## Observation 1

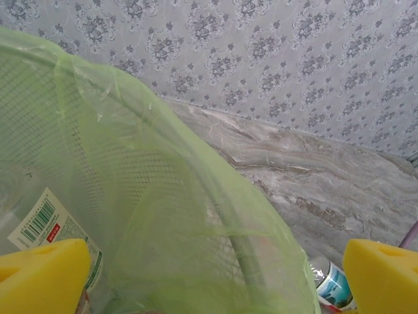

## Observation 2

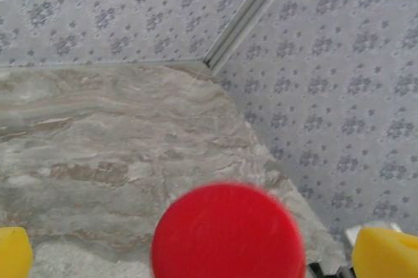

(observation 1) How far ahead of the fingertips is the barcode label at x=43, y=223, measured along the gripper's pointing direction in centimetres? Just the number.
6.3
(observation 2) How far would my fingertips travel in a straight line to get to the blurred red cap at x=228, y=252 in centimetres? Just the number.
2.9
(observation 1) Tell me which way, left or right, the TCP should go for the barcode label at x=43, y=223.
left
